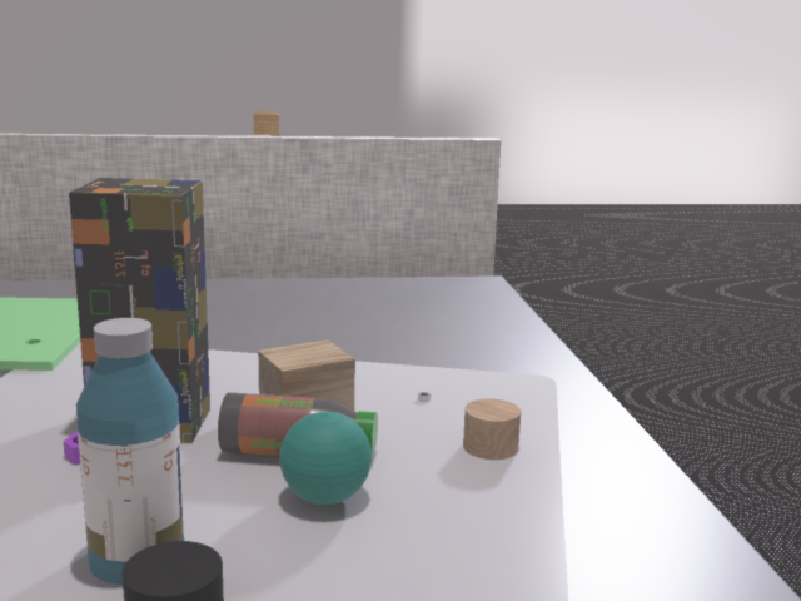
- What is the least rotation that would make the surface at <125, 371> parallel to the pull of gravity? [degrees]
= 27
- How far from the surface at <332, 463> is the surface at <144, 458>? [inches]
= 4.9
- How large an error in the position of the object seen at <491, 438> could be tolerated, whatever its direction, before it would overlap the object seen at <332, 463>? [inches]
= 3.7
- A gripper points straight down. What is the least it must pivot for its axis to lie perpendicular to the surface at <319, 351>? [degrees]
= 0
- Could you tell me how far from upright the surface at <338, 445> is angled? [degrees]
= 40
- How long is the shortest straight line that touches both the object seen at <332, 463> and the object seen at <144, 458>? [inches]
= 2.8
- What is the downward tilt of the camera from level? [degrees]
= 17
